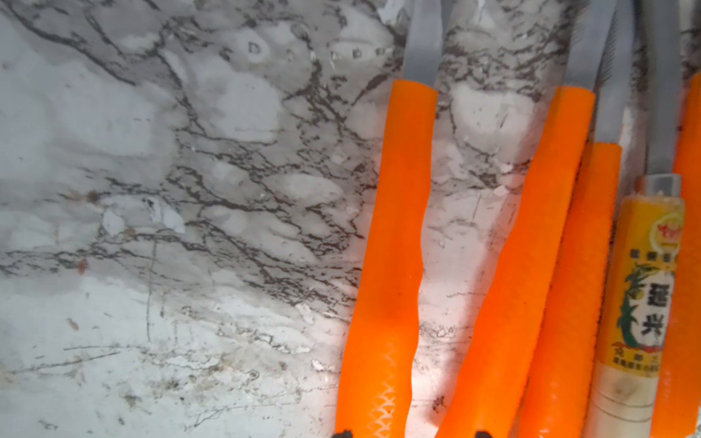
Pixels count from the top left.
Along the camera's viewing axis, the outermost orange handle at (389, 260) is one hundred fifteen millimetres out.
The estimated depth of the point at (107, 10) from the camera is one hundred twenty-five millimetres.
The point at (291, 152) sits one hundred twenty-nine millimetres from the camera.
